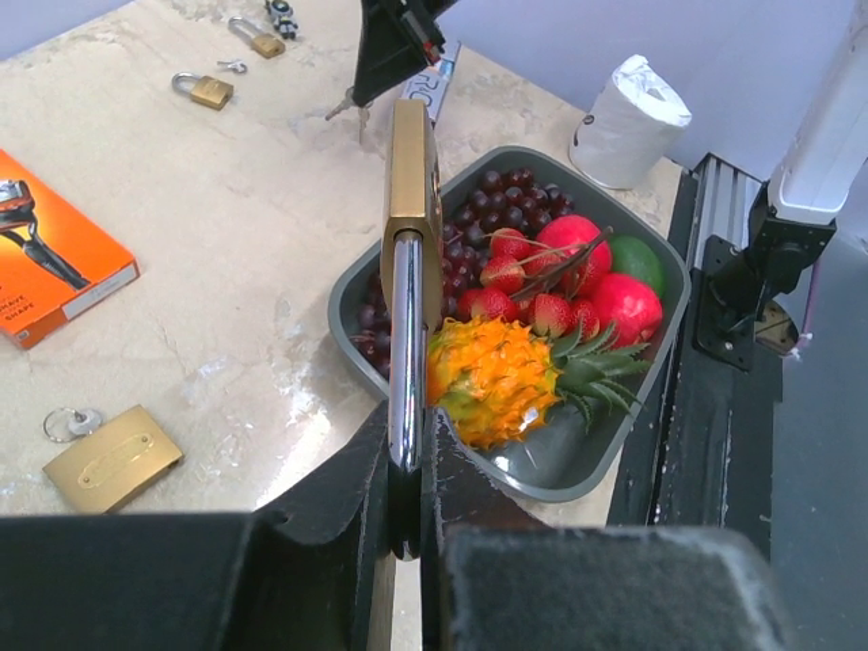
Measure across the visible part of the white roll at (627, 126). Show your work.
True span ≈ 10.6 cm
Edges: (595, 100), (661, 155)
Apparent span = √((661 − 595)² + (155 − 100)²) = 86 px
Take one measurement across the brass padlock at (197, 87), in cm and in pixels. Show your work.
True span ≈ 6.5 cm
Edges: (173, 79), (229, 98)
Apparent span = √((229 − 173)² + (98 − 79)²) = 59 px
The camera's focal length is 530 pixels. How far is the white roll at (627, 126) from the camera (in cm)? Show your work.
Depth = focal length × true span / apparent span = 530 × 10.6 / 86 = 65.3 cm
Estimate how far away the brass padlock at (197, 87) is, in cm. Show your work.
Depth = focal length × true span / apparent span = 530 × 6.5 / 59 = 58.4 cm
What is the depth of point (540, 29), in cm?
76.9
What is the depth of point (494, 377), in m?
0.364
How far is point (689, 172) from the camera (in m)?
0.815
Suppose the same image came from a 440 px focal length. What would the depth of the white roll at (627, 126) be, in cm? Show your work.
Depth = focal length × true span / apparent span = 440 × 10.6 / 86 = 54.2 cm
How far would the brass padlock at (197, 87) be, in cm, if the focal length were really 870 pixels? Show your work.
Depth = focal length × true span / apparent span = 870 × 6.5 / 59 = 95.8 cm
